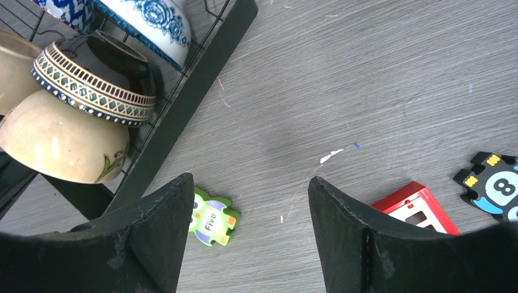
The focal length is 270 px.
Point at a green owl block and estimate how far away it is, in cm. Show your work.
Location: (214, 219)
Edge pixels: (202, 241), (219, 197)
Apparent size = sqrt((219 - 202)^2 + (241 - 197)^2) = 47 px
Physical size: about 5.6 cm
Depth = focal length * physical size / apparent size = 270 * 5.6 / 47 = 32.2 cm
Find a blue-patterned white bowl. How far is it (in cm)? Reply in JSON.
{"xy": [151, 19], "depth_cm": 22.7}
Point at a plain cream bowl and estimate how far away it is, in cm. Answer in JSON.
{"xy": [20, 51], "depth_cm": 25.3}
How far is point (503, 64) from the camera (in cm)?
23.9
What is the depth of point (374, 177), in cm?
27.2
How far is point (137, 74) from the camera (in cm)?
26.3
